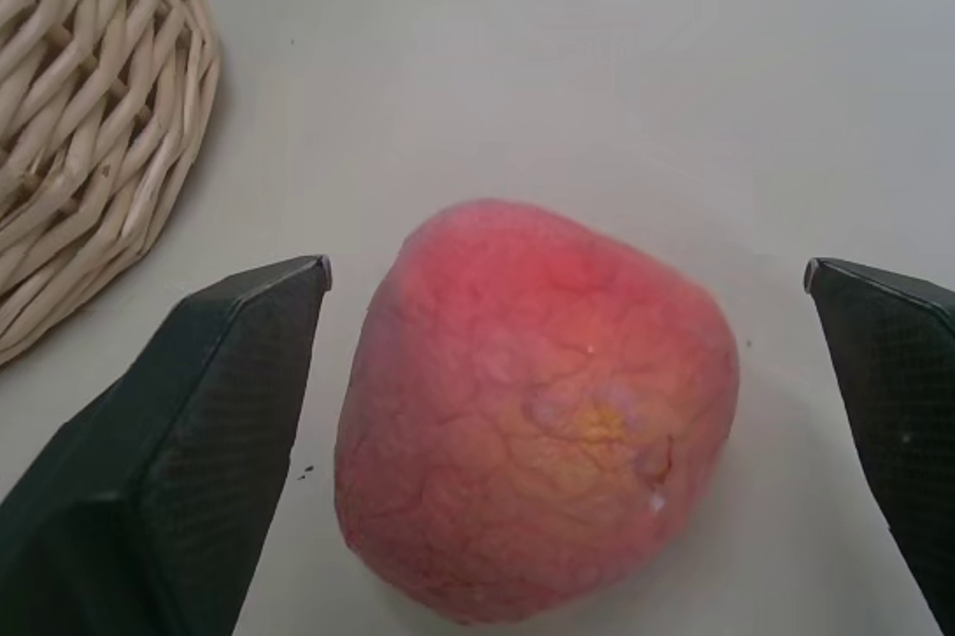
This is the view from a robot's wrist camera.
[request] Width of the peach please.
[reply] Approx. 5.1 cm
[request] In this picture, how far from the camera is the peach?
[reply] Approx. 8.2 cm
